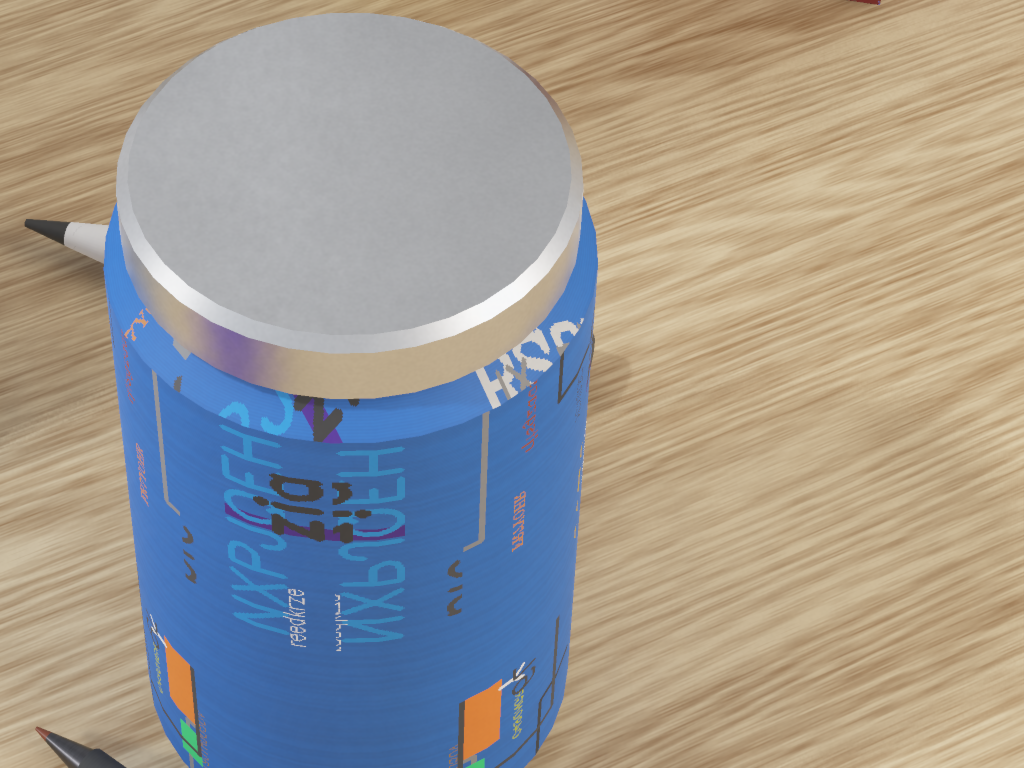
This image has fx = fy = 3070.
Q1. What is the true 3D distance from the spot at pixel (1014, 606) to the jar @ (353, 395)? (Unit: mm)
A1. 193 mm

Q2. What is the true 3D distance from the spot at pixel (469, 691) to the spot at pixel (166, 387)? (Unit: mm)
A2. 91 mm

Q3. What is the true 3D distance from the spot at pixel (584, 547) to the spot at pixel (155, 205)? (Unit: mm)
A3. 168 mm

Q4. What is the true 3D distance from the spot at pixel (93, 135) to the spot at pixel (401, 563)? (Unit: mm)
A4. 218 mm

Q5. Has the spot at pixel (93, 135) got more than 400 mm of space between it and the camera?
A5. yes

